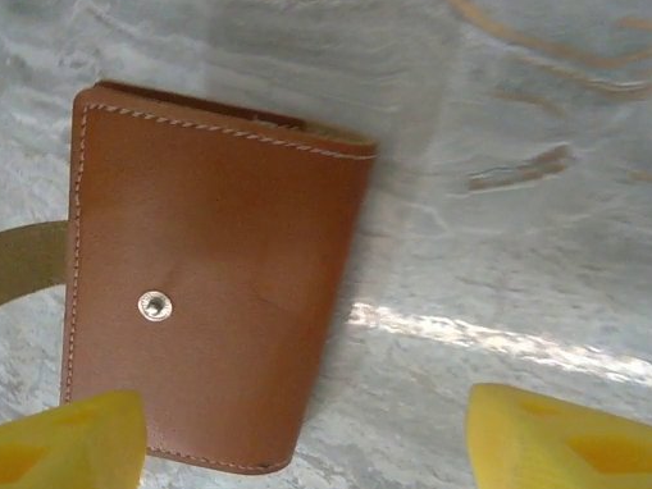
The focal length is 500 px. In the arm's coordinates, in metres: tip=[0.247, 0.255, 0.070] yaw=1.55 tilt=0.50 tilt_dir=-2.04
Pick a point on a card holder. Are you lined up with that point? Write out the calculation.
Card holder: pixel (208, 284)
Where the gripper would land: (391, 305)
Offset right in the image ~ -0.040 m
Offset up in the image ~ 0.010 m
Image right, in the arm's axes = (cos(yaw), sin(yaw)) = (cos(1.55), sin(1.55)) = (0.021, 1.000)
Image up, in the arm's axes = (-sin(yaw), cos(yaw)) = (-1.000, 0.021)
Move = offset right * image right + offset up * image up = -0.040 * (0.021, 1.000) + 0.010 * (-1.000, 0.021) = (-0.011, -0.040) m
Target = tip + move = (0.247, 0.255) + (-0.011, -0.040) = (0.236, 0.215) m
Distance to move = sqrt((-0.011)**2 + (-0.040)**2) = 0.041 m
Lined up (within 0.02 m)? 0.041 >= 0.02, so no
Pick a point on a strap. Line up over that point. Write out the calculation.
Strap: pixel (10, 263)
Where the gripper would land: (391, 305)
Offset right in the image ~ -0.089 m
Offset up in the image ~ 0.016 m
Image right, in the arm's axes = (cos(yaw), sin(yaw)) = (cos(1.55), sin(1.55)) = (0.021, 1.000)
Image up, in the arm's axes = (-sin(yaw), cos(yaw)) = (-1.000, 0.021)
Move = offset right * image right + offset up * image up = -0.089 * (0.021, 1.000) + 0.016 * (-1.000, 0.021) = (-0.018, -0.089) m
Target = tip + move = (0.247, 0.255) + (-0.018, -0.089) = (0.229, 0.166) m
Distance to move = sqrt((-0.018)**2 + (-0.089)**2) = 0.091 m
Lined up before moving (within 0.02 m)? 0.091 >= 0.02, so no
